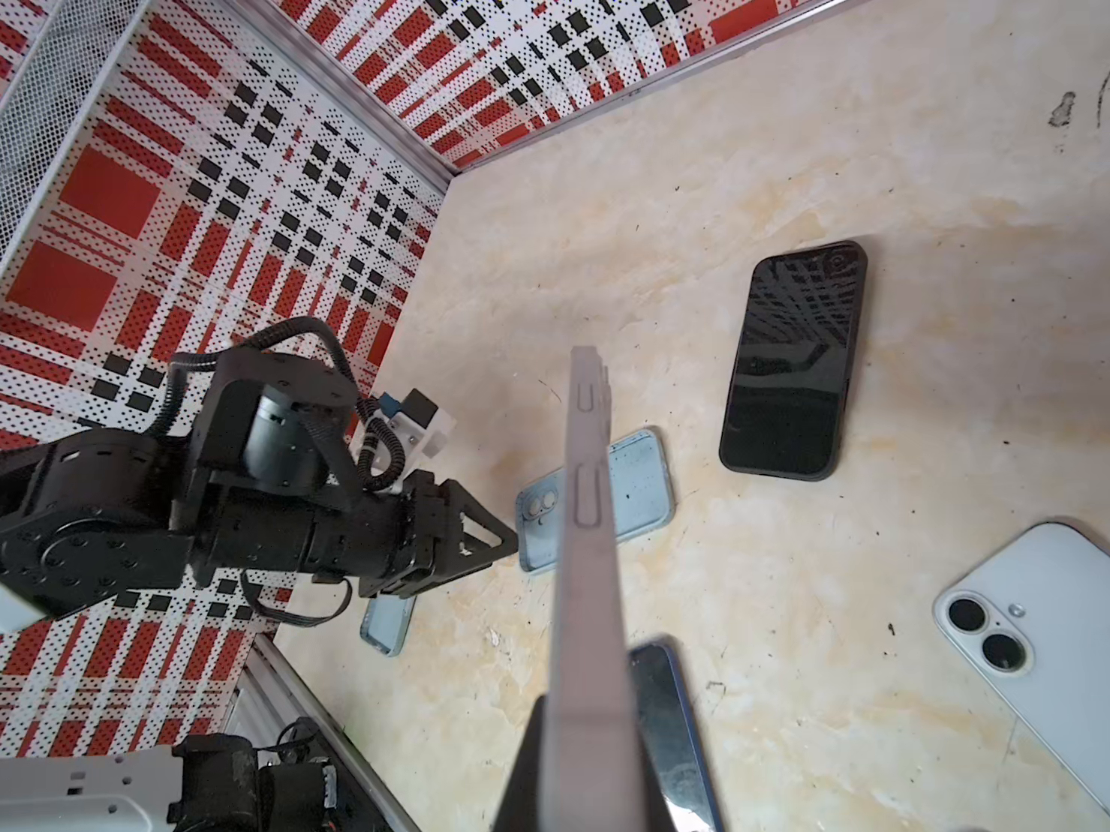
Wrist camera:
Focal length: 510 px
> I'm about to grab the black phone at (804,301). How wide is it? Answer in cm. Digits only.
7.4
> Based on this photo, what's the distance between the dark phone at (663,710) and the light blue case at (644,504)? Answer in cm. Digits only.
13.1
> Measure longest side of the black phone at (804,301). Answer in cm. Digits only.
14.7
